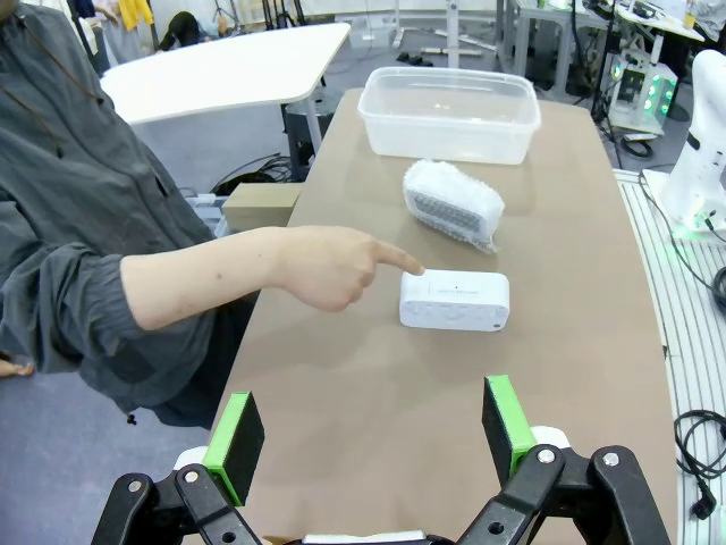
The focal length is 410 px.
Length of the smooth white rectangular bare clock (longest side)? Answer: 5.2 in.
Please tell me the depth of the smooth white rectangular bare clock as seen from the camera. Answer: 18.9 in.
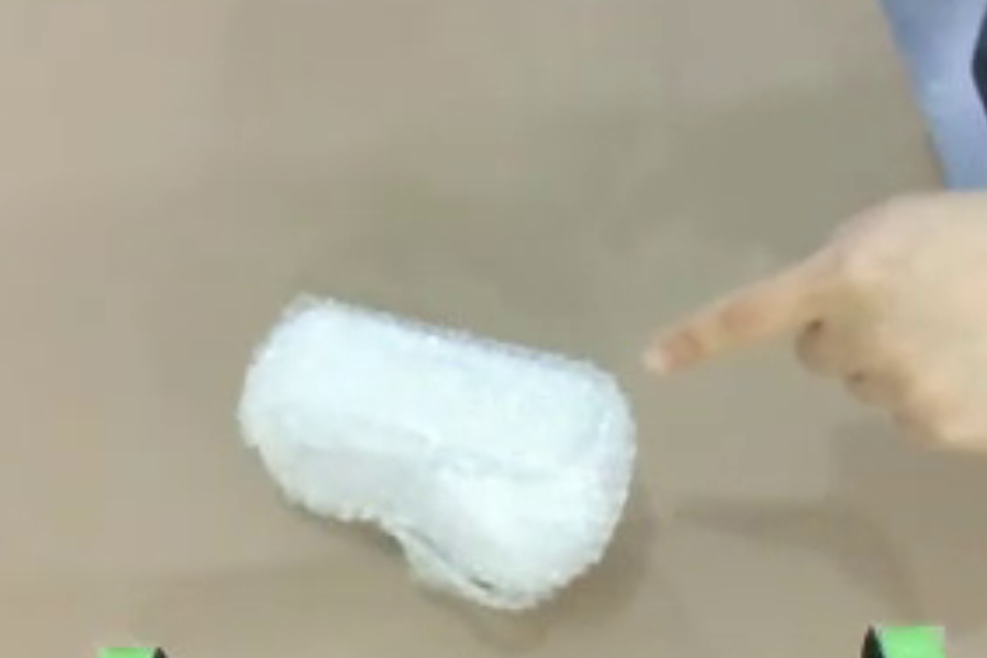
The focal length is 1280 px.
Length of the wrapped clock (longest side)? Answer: 6.1 in.
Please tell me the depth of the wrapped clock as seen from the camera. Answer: 18.5 in.
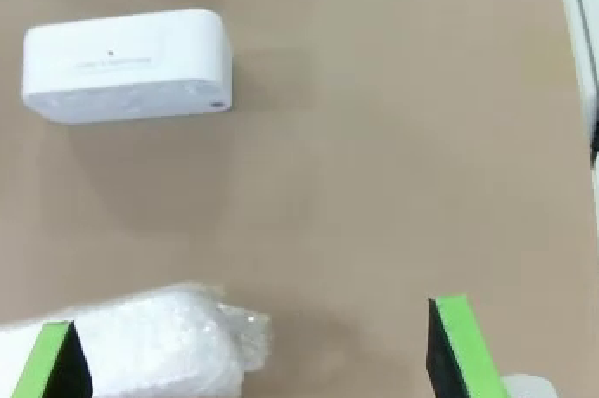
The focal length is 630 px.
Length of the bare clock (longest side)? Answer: 5.4 in.
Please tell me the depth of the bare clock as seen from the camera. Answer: 14.9 in.
